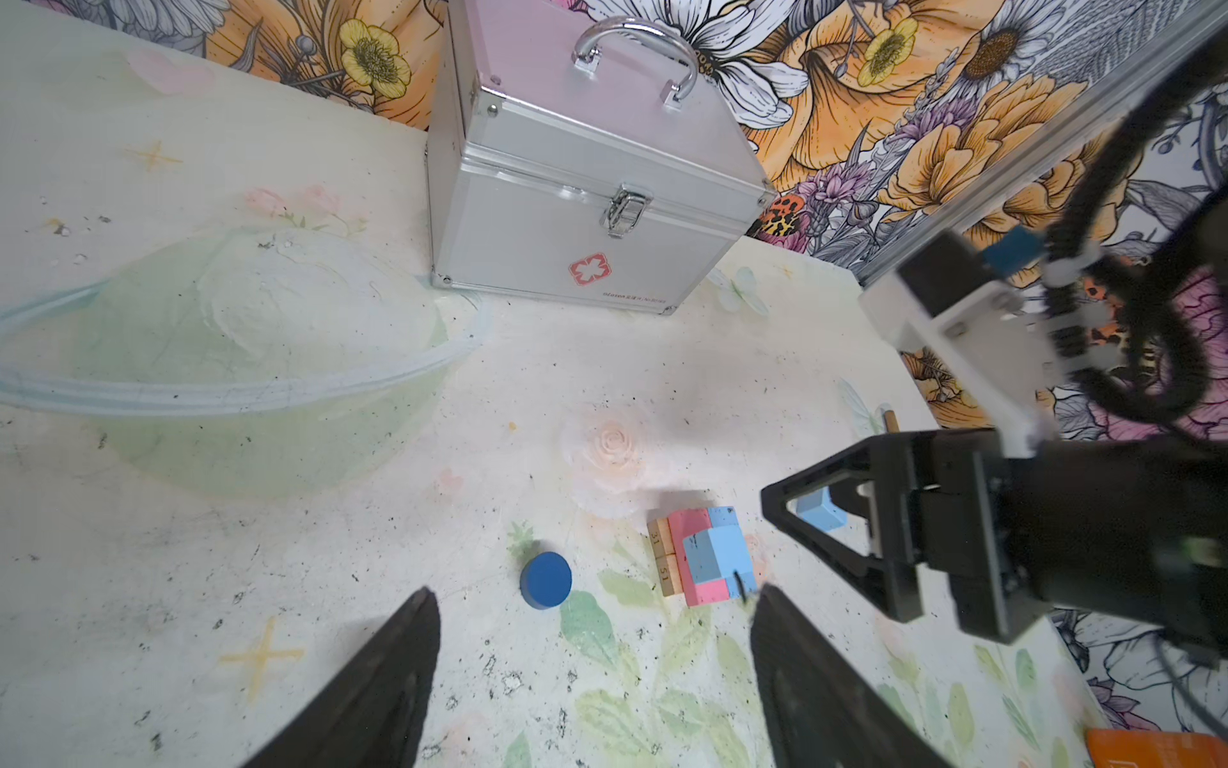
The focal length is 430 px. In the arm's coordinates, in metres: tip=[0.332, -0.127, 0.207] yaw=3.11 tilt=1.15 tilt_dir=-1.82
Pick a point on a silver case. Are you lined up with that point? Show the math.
Silver case: at (543, 134)
Where the gripper would land if it went straight down: (441, 675)
Error right in the image ≈ -0.014 m (as if seen from straight overhead; perspective puts the point's pixel right of the landing spot)
Error up in the image ≈ 0.253 m
Image right, in the arm's axes = (cos(yaw), sin(yaw)) = (cos(3.11), sin(3.11)) = (-1.000, 0.032)
Image up, in the arm's axes = (-sin(yaw), cos(yaw)) = (-0.032, -1.000)
Move = error right × image right + error up × image up = -0.014 × (-1.000, 0.032) + 0.253 × (-0.032, -1.000) = (0.006, -0.253) m
Target = tip + move = (0.332, -0.127) + (0.006, -0.253) = (0.338, -0.380) m
Distance to move = √(0.006² + (-0.253)²) = 0.253 m
Lined up (within 0.02 m)? 0.253 ≥ 0.02, so no
